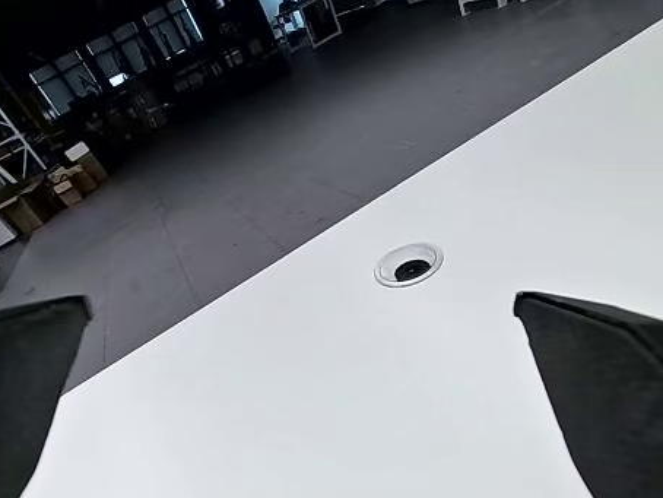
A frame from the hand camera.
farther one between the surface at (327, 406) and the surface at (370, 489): The surface at (327, 406)
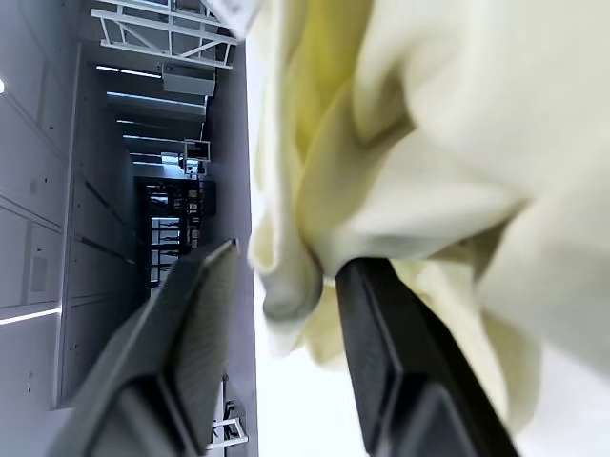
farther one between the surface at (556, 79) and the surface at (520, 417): The surface at (520, 417)
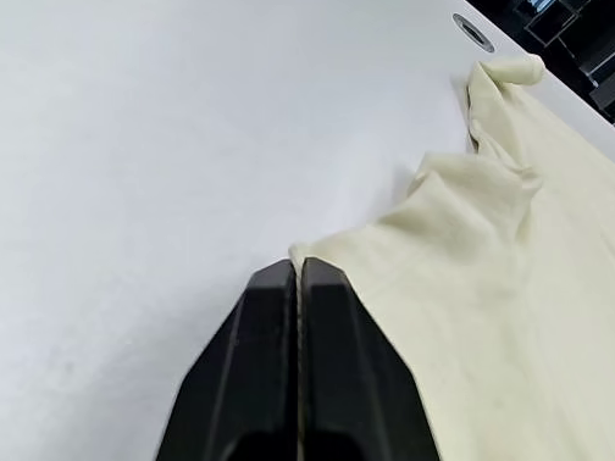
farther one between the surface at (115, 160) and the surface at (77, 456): The surface at (115, 160)
